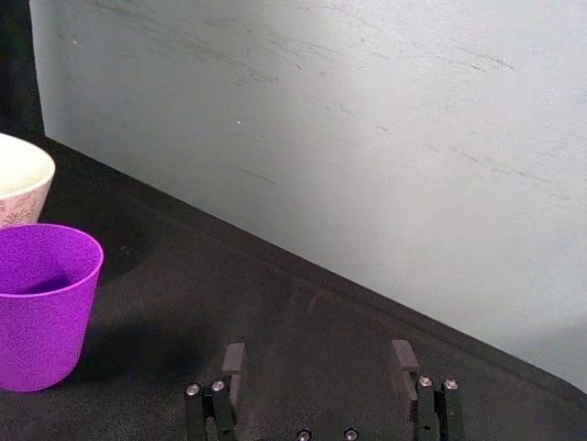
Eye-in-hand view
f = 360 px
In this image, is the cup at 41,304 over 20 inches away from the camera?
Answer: no
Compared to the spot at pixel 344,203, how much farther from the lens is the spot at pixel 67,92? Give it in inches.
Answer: 4.5 inches
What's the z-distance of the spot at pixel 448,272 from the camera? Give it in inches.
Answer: 27.4 inches
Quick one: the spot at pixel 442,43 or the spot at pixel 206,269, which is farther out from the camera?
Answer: the spot at pixel 442,43
